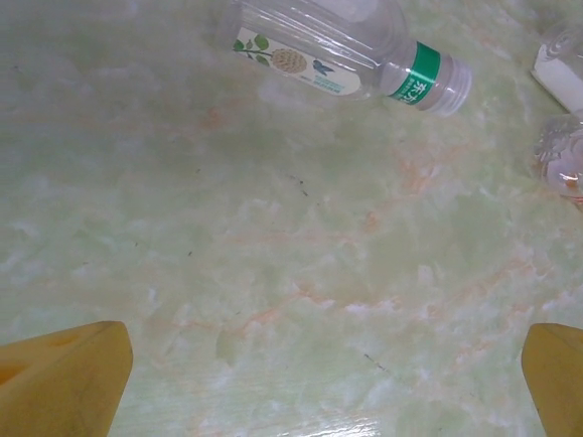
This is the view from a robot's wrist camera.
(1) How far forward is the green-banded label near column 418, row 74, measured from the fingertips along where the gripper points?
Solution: 7.2 inches
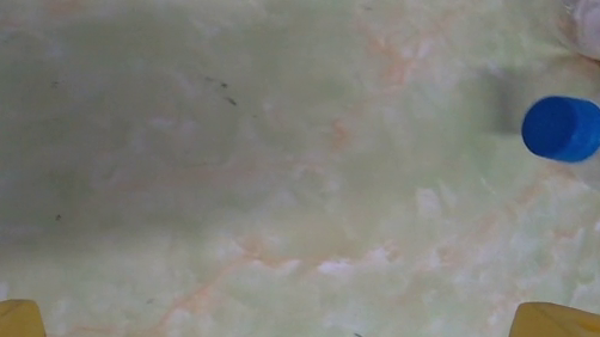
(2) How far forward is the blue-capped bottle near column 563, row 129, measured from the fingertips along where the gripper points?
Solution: 4.7 inches
